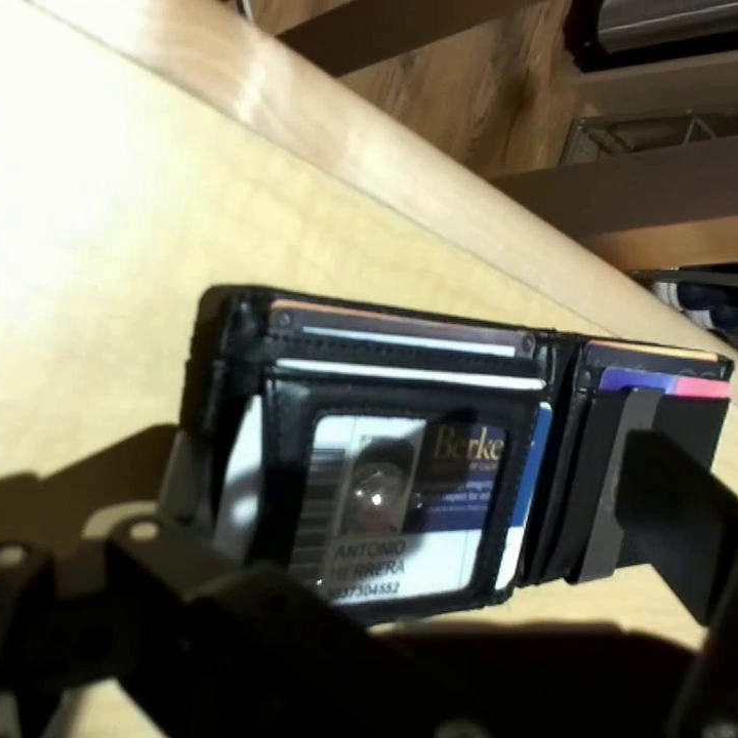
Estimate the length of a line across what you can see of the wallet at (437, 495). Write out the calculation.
Physical size ≈ 7.5 cm
Edge pixels: (420, 617), (464, 319)
Apparent size = √((464 − 420)² + (617 − 319)²) = 301 px
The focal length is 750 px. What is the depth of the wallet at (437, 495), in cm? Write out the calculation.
Distance = focal length × physical size ÷ apparent size = 750 × 7.5 ÷ 301 = 18.7 cm
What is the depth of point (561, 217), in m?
0.297
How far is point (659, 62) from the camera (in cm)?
134.1
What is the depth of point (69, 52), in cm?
13.5
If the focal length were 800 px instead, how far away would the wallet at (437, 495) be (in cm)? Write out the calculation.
Distance = focal length × physical size ÷ apparent size = 800 × 7.5 ÷ 301 = 19.9 cm
